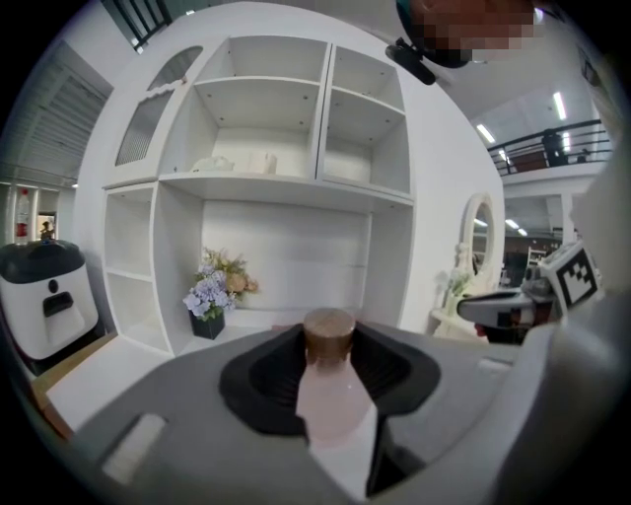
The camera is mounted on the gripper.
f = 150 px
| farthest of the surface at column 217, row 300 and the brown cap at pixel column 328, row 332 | surface at column 217, row 300 |
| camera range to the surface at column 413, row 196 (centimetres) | 36.3 |
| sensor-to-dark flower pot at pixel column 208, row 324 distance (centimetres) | 39.8 |
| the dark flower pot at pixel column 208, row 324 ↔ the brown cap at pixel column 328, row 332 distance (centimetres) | 52.2 |
